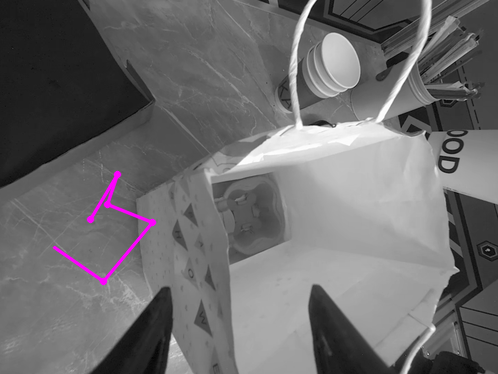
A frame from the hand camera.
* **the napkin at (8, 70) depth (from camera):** 250 millimetres.
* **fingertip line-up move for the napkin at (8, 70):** 252 millimetres left and 62 millimetres up.
